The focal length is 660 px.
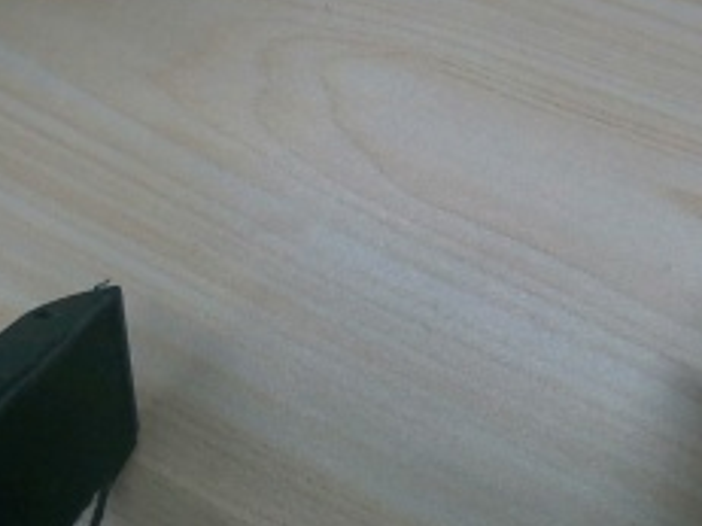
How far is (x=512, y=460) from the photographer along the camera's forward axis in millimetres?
94

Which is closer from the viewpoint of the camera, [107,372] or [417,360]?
[107,372]

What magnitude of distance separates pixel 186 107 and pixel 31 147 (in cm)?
3.0

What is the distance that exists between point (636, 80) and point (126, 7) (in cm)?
10.7

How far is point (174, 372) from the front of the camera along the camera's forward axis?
103mm

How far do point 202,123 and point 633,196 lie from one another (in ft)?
0.264

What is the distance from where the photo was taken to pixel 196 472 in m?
0.096

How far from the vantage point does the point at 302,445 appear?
0.318ft

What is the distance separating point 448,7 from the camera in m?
0.139

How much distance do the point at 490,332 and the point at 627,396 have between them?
0.022m

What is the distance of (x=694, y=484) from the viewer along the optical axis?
91 millimetres

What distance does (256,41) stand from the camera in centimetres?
13.7

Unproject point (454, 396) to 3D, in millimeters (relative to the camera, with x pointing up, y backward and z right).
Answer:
(-20, -99, 16)

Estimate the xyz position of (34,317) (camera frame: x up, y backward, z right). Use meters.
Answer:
(-0.006, -0.075, -0.035)

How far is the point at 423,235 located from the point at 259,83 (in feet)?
0.154

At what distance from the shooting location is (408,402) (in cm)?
9.9

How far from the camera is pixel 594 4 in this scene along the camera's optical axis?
0.138m

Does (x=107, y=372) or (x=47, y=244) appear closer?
(x=107, y=372)

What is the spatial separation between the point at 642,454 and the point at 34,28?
0.141 m

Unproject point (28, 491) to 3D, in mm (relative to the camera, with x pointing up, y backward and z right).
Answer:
(-22, -64, -31)
